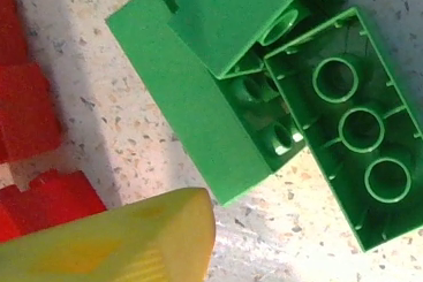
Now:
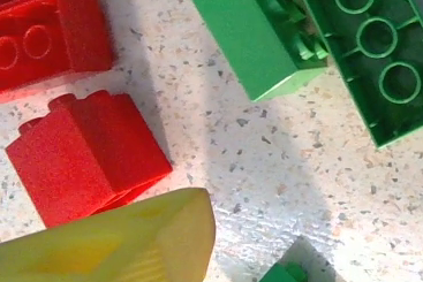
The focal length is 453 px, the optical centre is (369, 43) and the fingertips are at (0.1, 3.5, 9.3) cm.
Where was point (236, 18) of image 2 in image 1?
[201, 113]
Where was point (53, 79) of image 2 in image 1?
out of view
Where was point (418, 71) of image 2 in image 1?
[408, 167]
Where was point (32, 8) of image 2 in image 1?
out of view
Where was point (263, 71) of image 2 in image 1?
[233, 174]
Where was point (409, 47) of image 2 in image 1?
[397, 138]
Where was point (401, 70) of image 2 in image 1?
[389, 166]
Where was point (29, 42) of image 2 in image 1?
out of view
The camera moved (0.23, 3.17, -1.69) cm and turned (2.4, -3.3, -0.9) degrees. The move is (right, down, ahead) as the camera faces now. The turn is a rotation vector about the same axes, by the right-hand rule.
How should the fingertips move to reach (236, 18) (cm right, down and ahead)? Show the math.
Match in image 1: (201, 113)
Lens distortion: small
Corrected for the turn = (201, 113) rotated by (-2.4, 3.3, 0.9) degrees = (228, 129)
Disparity in y = 129 - 18 = 111 px
Pixels from centre = 129 - 43 = 86 px
Depth = (focal length · move down - pixels from centre · move ahead) / disparity = (453 · 3.17 - 86 · (-1.69)) / 111 = (1436.01 - (-145.34)) / 111 = 1581.35 / 111 = 14.2 cm
Right of the camera = (x - centre x) · depth / focal length = (236 - 369) · 14.2 / 453 = -4.2 cm
Down from the camera = (y - centre y) · depth / focal length = (18 - 43) · 14.2 / 453 = -0.8 cm
Offset = (right, down, depth) - fingertips = (-4.2, -0.8, 14.2) - (0.1, 3.5, 9.3) = (-4.3, -4.3, 4.9) cm
Between the fingers? no
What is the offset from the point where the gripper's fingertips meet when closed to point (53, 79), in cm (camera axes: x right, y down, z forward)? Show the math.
Match in image 1: out of view, so can't triangulate
Estimated depth ≈ 17.0 cm
Right of the camera = (x - centre x) · depth / focal length = (53 - 369) · 17.0 / 453 = -11.9 cm
Down from the camera = (y - centre y) · depth / focal length = (79 - 43) · 17.0 / 453 = 1.4 cm
Offset = (right, down, depth) - fingertips = (-11.9, 1.4, 17.0) - (0.1, 3.5, 9.3) = (-12.0, -2.1, 7.7) cm
Between the fingers? no
